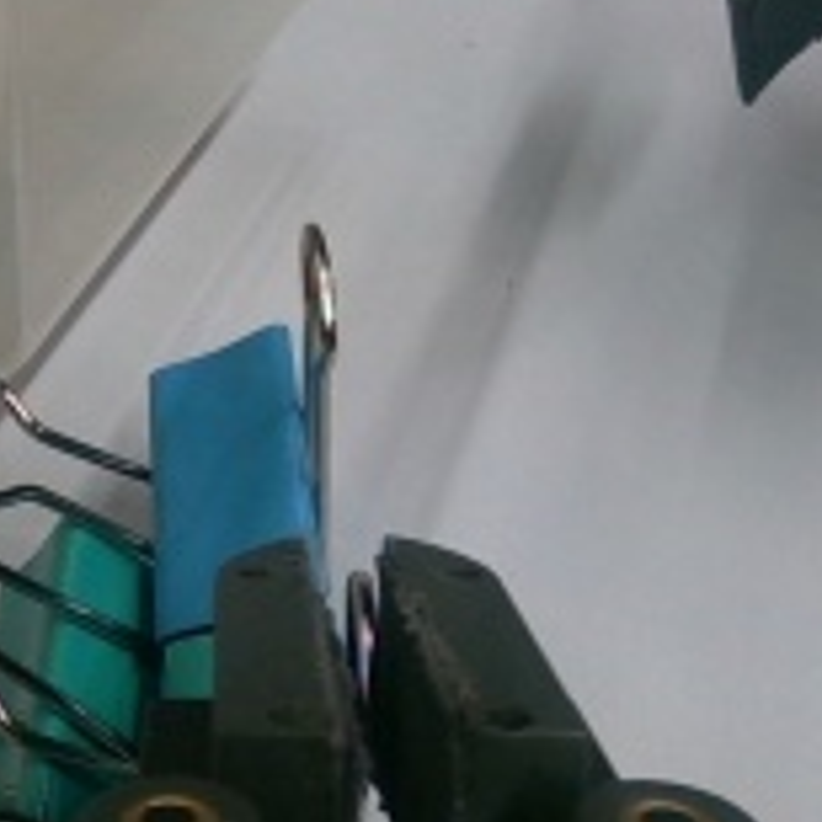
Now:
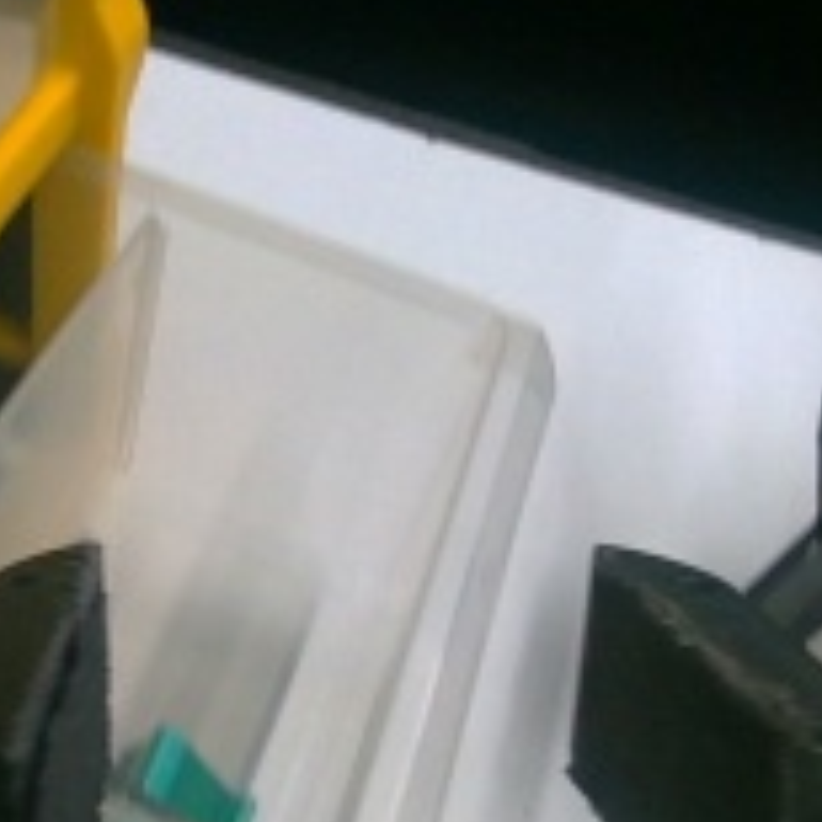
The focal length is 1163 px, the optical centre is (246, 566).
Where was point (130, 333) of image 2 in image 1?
out of view
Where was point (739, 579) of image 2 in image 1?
[802, 94]
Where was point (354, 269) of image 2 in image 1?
out of view
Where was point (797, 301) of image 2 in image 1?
out of view
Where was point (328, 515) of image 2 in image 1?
out of view
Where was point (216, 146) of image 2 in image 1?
out of view
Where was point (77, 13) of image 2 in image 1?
out of view
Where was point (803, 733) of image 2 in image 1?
on the gripper
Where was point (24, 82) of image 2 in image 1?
out of view
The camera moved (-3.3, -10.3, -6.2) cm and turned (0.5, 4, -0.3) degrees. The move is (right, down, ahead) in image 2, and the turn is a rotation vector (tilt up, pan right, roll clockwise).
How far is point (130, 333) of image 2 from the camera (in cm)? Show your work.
In image 1: out of view, so can't triangulate
Depth by eye ≈ 23.1 cm
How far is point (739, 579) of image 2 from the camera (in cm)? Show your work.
In image 1: (802, 94)
Lens distortion: small
With the camera's turn undone = (802, 94) rotated by (-0.5, -4, 0.3) degrees = (706, 122)
Disparity in y = 122 - 579 = -457 px
Pixels from centre = 122 - 566 = -444 px
Depth = (focal length · move down - pixels from centre · move ahead) / disparity = (1163 · (-10.3) - (-444) · (-6.2)) / (-457) = (-11978.9 - 2752.8) / (-457) = -14731.7 / (-457) = 32.2 cm
